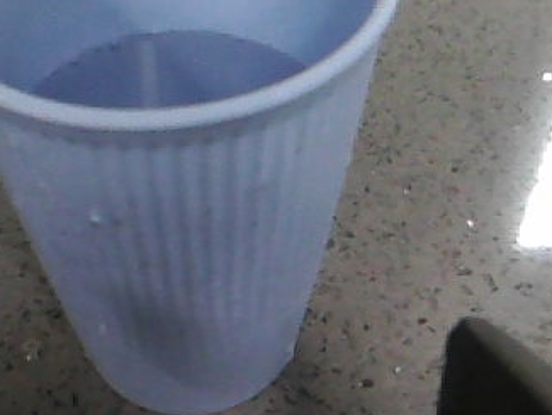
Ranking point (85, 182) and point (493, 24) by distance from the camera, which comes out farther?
point (493, 24)

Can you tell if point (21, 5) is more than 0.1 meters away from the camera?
yes

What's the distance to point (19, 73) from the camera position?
0.163 meters

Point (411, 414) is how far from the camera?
0.207 meters

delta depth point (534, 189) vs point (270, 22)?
0.079 meters

